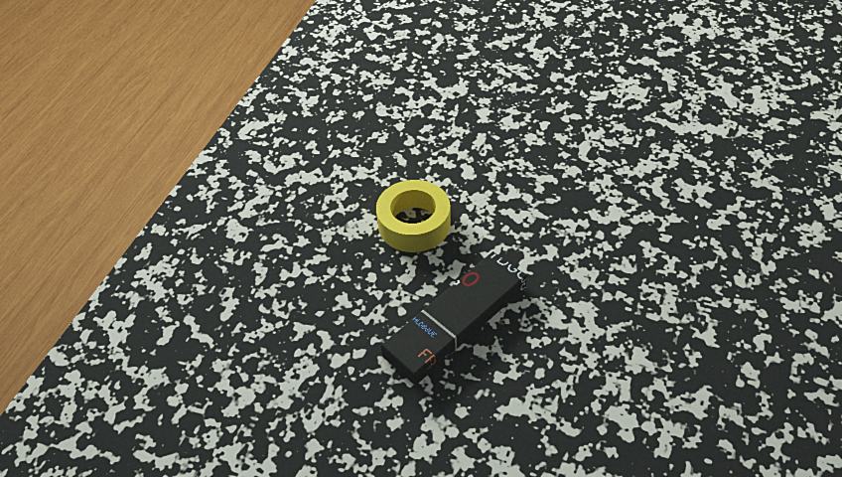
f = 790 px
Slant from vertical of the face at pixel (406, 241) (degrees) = 0
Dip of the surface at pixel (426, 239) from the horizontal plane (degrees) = 90
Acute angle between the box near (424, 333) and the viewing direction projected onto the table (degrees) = 48
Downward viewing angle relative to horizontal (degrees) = 50
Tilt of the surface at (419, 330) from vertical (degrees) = 90
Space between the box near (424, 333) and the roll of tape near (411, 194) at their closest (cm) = 3.9
